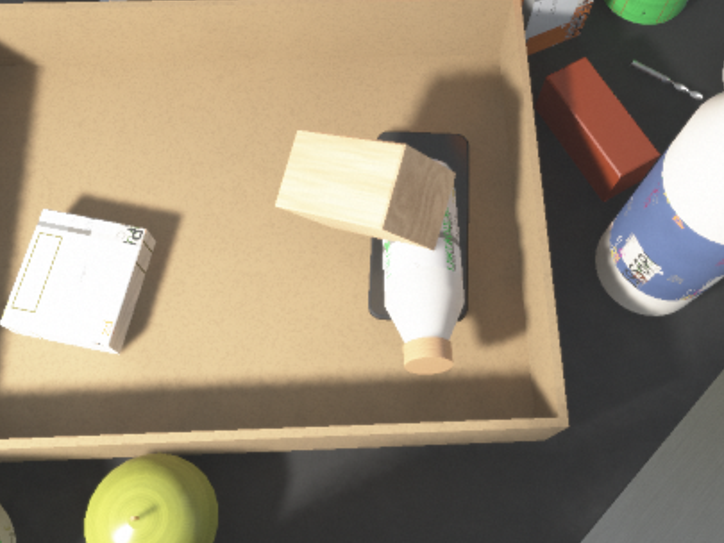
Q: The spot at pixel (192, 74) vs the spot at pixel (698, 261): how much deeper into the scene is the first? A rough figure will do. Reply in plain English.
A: The spot at pixel (192, 74) sits 17 cm further back.
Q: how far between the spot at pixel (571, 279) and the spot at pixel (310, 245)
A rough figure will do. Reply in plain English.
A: Estimated: 19 cm.
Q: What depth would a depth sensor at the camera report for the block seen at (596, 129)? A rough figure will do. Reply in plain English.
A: About 57 cm.
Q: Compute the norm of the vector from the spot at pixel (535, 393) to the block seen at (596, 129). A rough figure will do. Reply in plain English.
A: Best guess: 19 cm.
